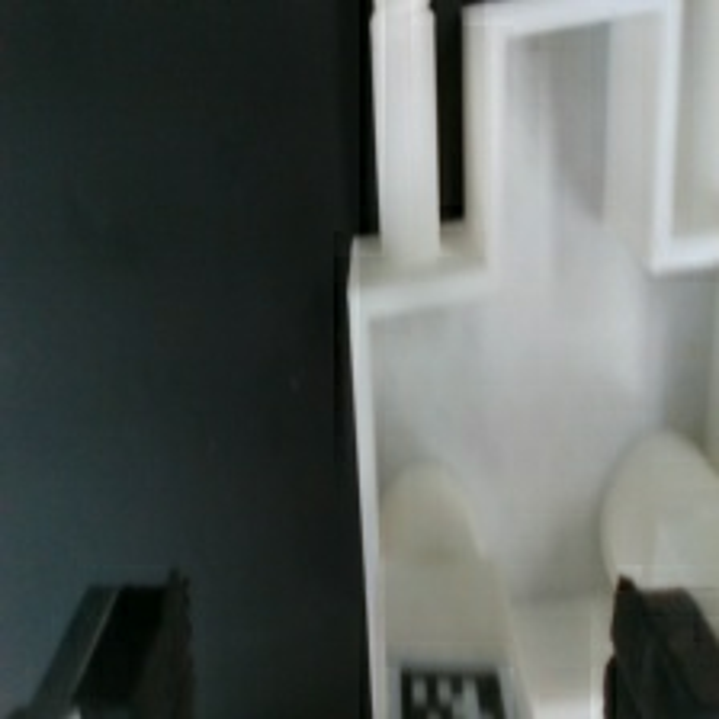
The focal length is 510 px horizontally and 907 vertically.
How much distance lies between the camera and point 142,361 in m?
0.149

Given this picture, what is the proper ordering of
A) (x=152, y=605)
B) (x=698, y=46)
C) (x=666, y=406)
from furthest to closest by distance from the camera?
(x=666, y=406) → (x=698, y=46) → (x=152, y=605)

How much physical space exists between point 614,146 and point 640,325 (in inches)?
1.23

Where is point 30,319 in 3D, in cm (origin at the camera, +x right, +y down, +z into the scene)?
(-9.7, -0.6, 14.8)

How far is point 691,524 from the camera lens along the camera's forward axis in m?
0.124

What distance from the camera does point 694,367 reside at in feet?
0.479

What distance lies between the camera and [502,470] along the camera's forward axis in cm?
15.3

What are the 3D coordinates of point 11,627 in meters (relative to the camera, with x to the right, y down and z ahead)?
(-0.117, 0.051, 0.167)

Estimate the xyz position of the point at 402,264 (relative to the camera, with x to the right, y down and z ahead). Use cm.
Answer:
(1.0, -1.3, 13.2)

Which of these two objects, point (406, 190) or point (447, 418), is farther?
point (447, 418)

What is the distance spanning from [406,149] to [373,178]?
1.3cm

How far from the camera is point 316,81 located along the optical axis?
134mm

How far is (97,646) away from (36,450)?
0.104m

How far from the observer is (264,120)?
0.136 m

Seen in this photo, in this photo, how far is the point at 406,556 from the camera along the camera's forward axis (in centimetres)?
13.8

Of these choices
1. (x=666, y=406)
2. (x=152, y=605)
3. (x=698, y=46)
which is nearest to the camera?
(x=152, y=605)

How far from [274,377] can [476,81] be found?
0.073 m

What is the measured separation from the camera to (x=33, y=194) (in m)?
0.141

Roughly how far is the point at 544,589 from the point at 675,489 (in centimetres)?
4.3

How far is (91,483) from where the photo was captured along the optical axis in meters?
0.156

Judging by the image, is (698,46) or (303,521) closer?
(698,46)

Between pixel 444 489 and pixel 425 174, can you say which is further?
pixel 444 489

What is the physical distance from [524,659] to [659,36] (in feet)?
0.330
